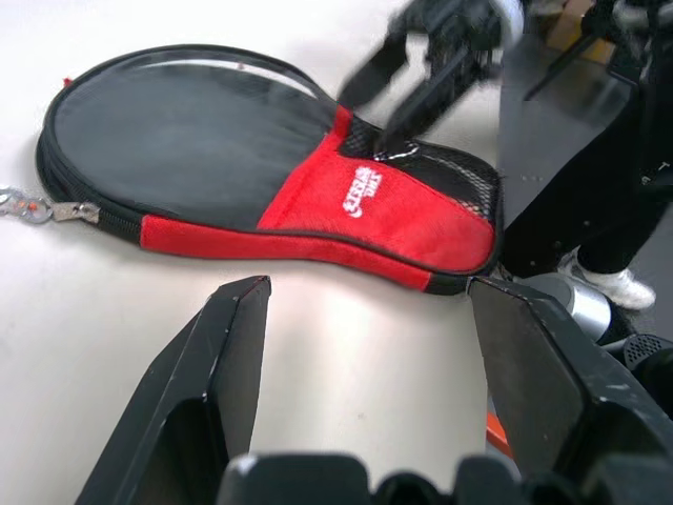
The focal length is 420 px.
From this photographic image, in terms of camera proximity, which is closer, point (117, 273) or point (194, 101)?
point (117, 273)

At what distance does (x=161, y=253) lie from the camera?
208 mm

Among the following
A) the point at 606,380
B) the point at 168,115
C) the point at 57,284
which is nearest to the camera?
the point at 606,380

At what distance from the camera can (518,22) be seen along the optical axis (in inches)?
9.39

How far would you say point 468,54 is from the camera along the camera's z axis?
24.1 centimetres

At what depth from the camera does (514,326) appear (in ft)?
0.266

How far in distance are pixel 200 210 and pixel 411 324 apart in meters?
0.119

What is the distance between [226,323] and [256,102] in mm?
240

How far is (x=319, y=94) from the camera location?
29.5cm

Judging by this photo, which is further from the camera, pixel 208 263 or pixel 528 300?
pixel 208 263

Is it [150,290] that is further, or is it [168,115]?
[168,115]

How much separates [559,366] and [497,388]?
26 mm

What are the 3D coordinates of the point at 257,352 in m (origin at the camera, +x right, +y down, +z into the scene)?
(-0.017, 0.020, 0.090)

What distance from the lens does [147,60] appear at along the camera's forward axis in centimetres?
27.8

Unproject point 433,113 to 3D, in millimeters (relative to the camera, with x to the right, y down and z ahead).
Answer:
(60, -88, 254)

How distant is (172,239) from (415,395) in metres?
0.134

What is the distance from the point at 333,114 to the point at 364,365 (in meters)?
0.169

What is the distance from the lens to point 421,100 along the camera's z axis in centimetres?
24.8

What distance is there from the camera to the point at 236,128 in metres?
0.259

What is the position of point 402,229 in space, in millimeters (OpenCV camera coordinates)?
(35, -14, 218)

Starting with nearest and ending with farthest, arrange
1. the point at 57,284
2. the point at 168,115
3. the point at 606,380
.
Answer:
the point at 606,380
the point at 57,284
the point at 168,115

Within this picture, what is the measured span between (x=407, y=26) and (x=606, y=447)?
266mm

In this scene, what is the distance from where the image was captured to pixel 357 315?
209 mm
